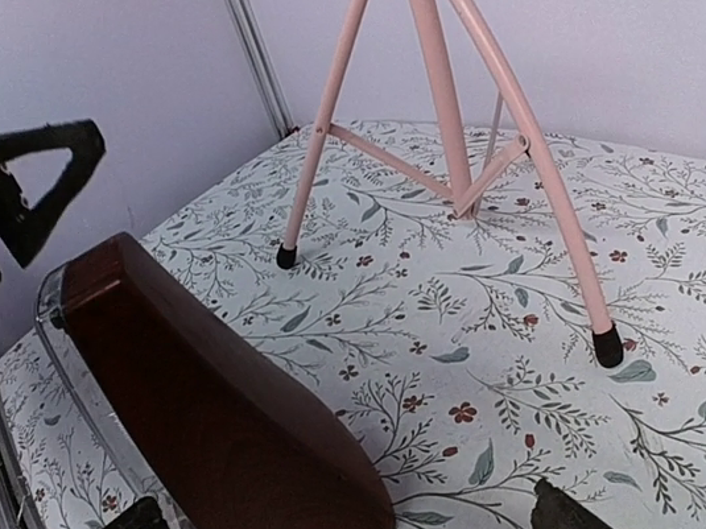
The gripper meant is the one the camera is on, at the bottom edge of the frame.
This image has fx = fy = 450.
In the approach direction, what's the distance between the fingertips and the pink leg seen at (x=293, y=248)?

Looks like 35.7 cm.

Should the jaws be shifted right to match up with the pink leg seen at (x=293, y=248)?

no

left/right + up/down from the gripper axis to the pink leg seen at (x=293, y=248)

Move the gripper 4.9 cm to the left and 6.1 cm down.

